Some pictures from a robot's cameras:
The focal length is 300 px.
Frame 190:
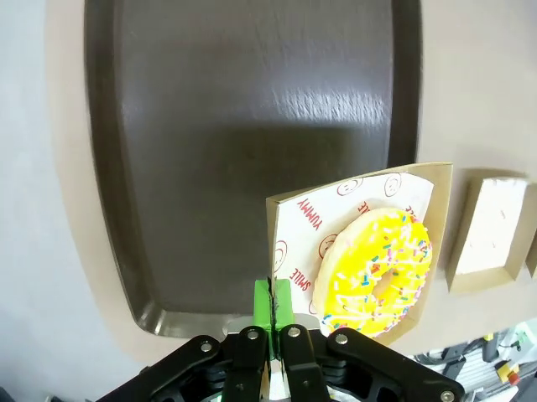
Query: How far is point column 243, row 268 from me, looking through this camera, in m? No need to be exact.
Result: 0.31
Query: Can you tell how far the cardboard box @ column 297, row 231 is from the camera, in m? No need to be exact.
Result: 0.15
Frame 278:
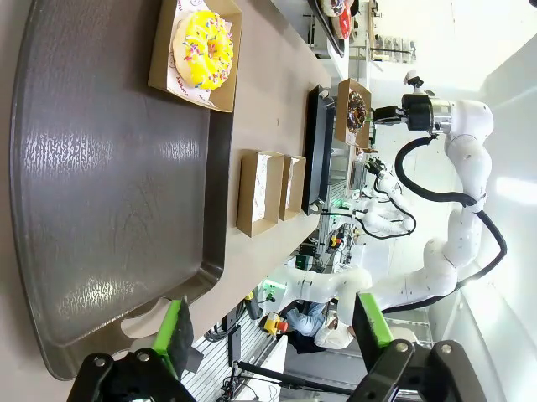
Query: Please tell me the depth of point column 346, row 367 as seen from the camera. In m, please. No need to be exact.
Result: 3.50
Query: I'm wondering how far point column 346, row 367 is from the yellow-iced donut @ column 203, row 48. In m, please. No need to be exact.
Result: 4.11
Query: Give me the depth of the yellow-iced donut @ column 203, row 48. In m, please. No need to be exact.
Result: 0.28
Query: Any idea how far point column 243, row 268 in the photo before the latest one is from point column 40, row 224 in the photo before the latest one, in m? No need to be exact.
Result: 1.34
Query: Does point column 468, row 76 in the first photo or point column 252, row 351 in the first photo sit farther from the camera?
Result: point column 468, row 76 in the first photo
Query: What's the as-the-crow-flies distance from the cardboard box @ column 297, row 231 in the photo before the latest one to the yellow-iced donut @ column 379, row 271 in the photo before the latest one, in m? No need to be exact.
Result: 0.06
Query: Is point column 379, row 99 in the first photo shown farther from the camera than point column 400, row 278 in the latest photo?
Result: No
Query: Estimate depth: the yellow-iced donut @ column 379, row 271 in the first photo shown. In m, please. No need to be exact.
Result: 0.17
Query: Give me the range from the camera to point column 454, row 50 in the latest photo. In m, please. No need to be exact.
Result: 3.63
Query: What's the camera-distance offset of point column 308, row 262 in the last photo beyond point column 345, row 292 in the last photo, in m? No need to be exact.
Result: 1.99
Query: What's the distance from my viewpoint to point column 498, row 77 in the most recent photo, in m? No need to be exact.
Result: 2.64
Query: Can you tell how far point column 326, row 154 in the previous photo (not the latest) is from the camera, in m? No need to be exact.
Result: 0.27
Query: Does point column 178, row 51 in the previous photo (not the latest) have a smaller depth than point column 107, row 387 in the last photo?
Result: No
